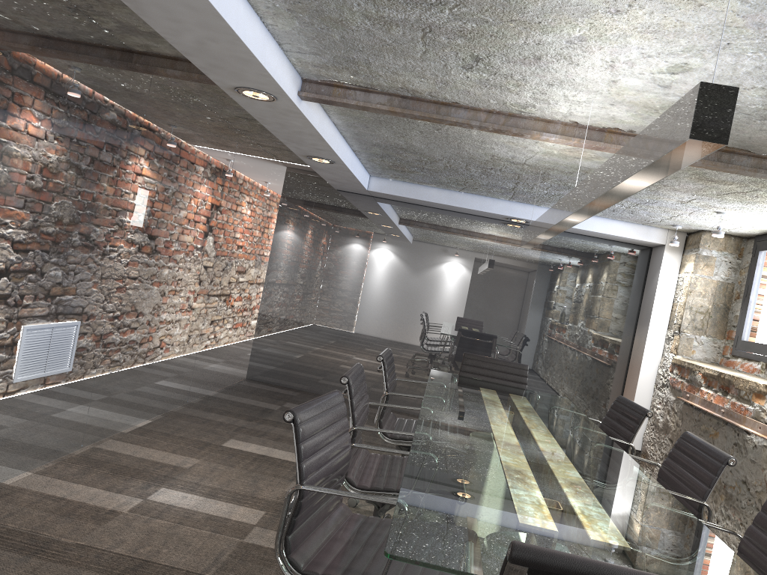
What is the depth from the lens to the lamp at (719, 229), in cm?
465.2
